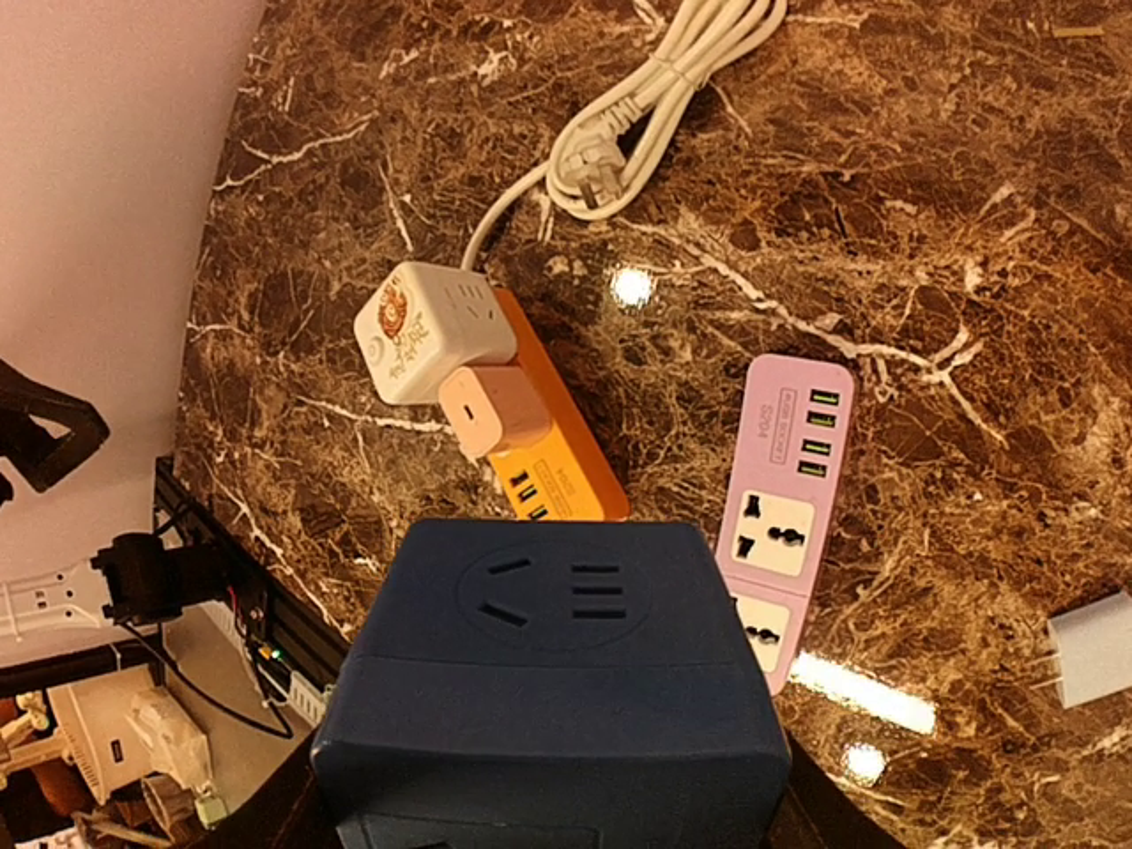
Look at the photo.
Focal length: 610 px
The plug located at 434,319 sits 0.274 m from the camera.
